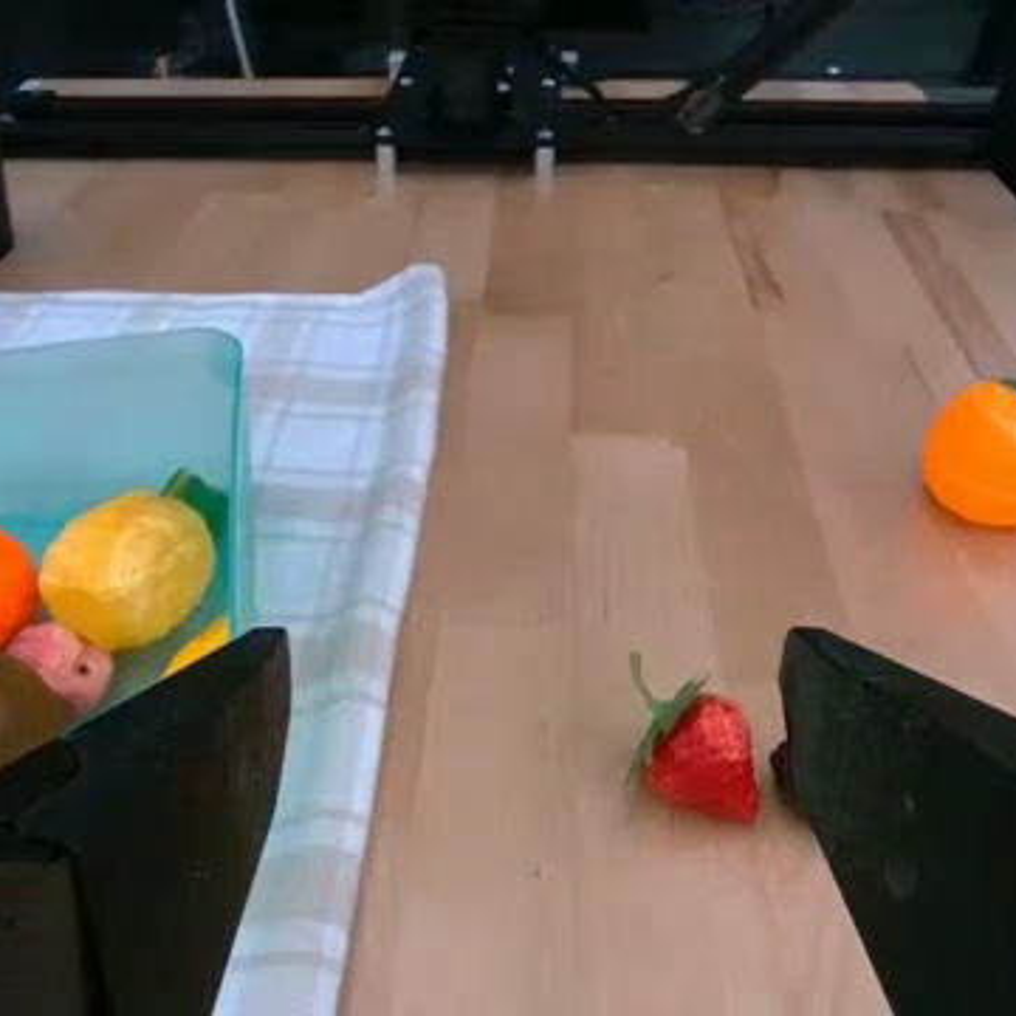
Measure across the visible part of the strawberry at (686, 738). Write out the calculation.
True size ~ 2.9 cm
Opposite edges: (644, 738), (749, 738)
Size in pixels = 749 - 644 = 105 px
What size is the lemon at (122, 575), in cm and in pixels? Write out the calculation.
True size ~ 5.1 cm
Opposite edges: (82, 637), (174, 499)
Size in pixels = sqrt((174 - 82)**2 + (637 - 499)**2) = 166 px
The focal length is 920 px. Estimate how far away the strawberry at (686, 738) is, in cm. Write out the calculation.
Depth = focal length * true size / size in pixels = 920 * 2.9 / 105 = 25.4 cm
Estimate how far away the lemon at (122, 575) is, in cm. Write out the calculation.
Depth = focal length * true size / size in pixels = 920 * 5.1 / 166 = 28.3 cm
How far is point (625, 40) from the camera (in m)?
0.83
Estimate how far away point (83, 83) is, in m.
0.72
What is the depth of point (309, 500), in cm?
36.2
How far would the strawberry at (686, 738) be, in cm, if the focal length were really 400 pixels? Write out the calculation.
Depth = focal length * true size / size in pixels = 400 * 2.9 / 105 = 11.0 cm
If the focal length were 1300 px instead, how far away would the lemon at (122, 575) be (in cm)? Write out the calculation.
Depth = focal length * true size / size in pixels = 1300 * 5.1 / 166 = 39.9 cm
